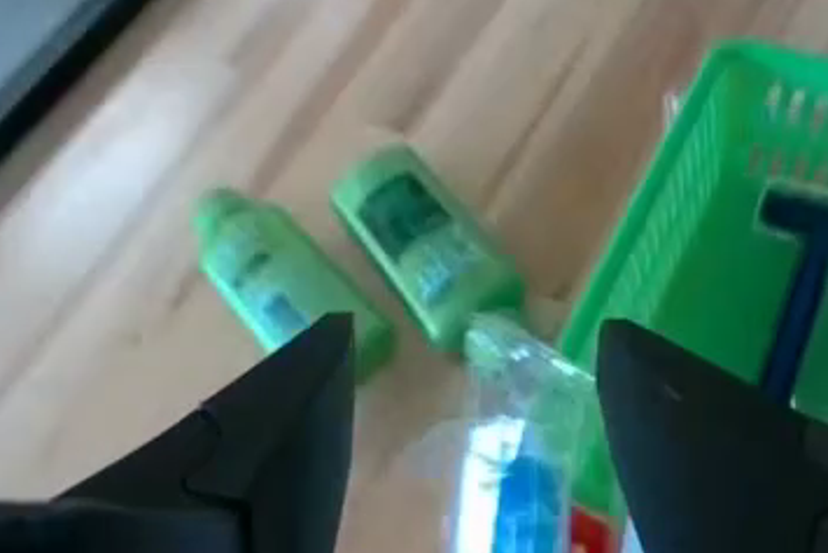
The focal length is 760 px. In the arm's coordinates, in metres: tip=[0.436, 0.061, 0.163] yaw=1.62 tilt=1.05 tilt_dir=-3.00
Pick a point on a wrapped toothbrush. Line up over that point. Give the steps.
Wrapped toothbrush: pixel (518, 484)
Where the gripper would land: (501, 484)
Offset right in the picture ≈ 0.003 m
Offset up in the picture ≈ 0.000 m
Picture right, in the arm's axes = (cos(yaw), sin(yaw)) = (cos(1.62), sin(1.62)) = (-0.049, 0.999)
Picture up, in the arm's axes = (-sin(yaw), cos(yaw)) = (-0.999, -0.049)
Move = offset right · picture right + offset up · picture up = 0.003 · (-0.049, 0.999) + 0.000 · (-0.999, -0.049) = (0.000, 0.003) m
Target = tip + move = (0.436, 0.061) + (0.000, 0.003) = (0.436, 0.064) m
Distance to move = √(0.000² + 0.003²) = 0.003 m
Lined up already (within 0.02 m)? 0.003 < 0.02, so yes
